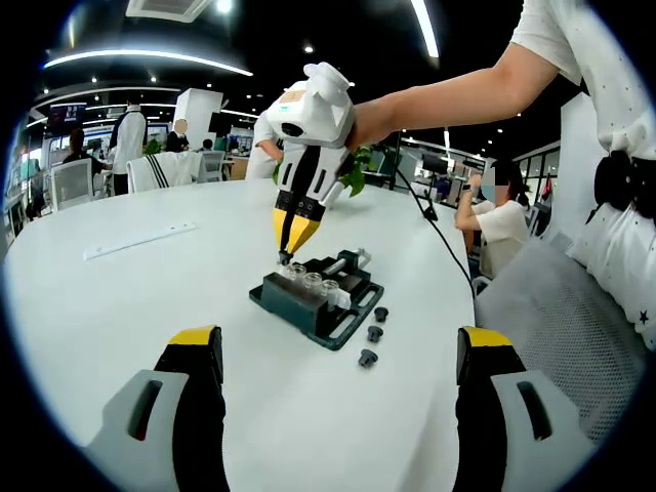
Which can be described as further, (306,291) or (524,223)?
(524,223)

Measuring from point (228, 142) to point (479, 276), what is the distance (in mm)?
4055

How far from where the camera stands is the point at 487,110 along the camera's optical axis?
0.191m

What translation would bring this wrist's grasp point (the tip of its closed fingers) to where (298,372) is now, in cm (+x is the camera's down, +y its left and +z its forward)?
(6.8, 4.0, 6.3)

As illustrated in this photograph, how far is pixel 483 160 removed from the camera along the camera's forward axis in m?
4.713

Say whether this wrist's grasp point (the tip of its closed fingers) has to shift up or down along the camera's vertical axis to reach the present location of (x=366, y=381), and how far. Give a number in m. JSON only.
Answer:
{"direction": "down", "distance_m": 0.080}

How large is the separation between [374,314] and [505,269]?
0.260m

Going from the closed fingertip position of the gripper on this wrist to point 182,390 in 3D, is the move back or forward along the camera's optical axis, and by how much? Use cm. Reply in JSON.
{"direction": "back", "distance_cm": 6.8}

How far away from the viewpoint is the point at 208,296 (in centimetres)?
24.8

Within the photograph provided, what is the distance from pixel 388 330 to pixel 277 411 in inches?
6.72

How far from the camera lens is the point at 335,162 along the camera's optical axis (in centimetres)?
22.0

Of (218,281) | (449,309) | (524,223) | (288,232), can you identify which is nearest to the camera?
(288,232)

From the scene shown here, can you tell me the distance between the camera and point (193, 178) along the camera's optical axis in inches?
36.13

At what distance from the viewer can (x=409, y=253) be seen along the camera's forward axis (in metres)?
0.522

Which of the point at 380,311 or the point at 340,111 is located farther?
the point at 380,311

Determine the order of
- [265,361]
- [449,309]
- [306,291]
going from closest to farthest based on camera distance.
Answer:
[265,361]
[306,291]
[449,309]

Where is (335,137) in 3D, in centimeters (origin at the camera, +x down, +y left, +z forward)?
(-10.2, 0.2, 20.0)

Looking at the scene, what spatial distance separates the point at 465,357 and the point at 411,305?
25.2cm

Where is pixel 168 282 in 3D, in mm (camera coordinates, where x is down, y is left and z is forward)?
(62, 249, 246)

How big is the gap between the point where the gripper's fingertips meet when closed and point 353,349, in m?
0.122

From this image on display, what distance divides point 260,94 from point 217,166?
3531 mm

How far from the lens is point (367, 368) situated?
0.195 meters

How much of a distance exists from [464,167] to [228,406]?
608.4 cm

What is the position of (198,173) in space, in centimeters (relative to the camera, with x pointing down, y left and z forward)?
(-35.0, 73.1, 93.8)

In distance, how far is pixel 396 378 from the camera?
0.605ft

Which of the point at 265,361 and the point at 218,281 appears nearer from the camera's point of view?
the point at 265,361

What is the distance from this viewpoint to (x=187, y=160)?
866 mm
